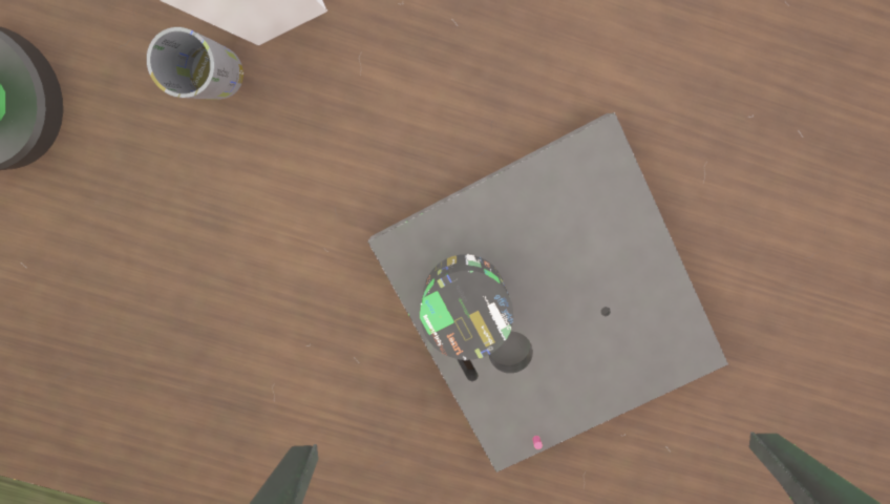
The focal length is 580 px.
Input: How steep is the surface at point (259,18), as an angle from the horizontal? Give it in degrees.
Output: 90
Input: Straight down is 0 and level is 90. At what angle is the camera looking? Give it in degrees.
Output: 12
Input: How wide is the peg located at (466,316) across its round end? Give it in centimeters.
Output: 5.3
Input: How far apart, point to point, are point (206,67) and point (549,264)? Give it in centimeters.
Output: 24.7
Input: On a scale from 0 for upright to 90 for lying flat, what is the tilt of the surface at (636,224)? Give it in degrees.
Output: 90
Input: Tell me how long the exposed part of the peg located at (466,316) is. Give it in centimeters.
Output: 4.4
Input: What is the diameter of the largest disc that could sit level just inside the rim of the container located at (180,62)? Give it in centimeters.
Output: 3.3
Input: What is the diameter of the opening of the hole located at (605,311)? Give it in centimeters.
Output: 0.7
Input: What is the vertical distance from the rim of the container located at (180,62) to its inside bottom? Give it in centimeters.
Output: 4.9
